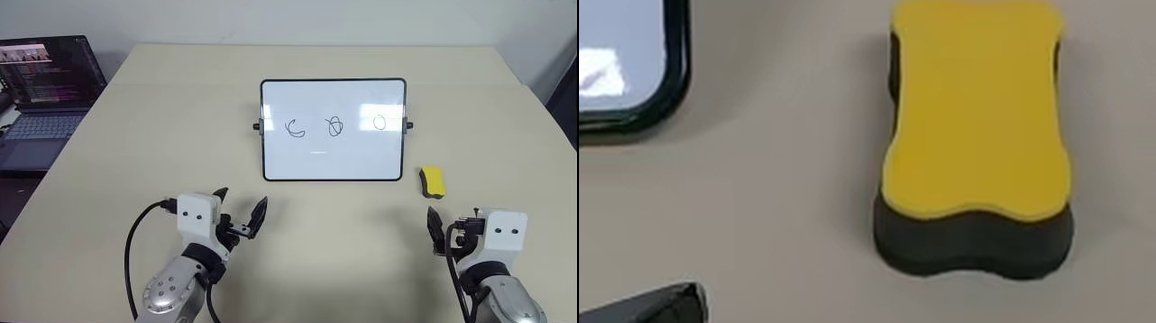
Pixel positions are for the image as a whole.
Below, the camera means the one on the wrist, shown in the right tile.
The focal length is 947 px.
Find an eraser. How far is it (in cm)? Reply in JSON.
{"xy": [977, 130], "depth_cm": 18.2}
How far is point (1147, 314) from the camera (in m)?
0.177
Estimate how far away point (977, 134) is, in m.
0.182
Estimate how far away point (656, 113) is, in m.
0.191
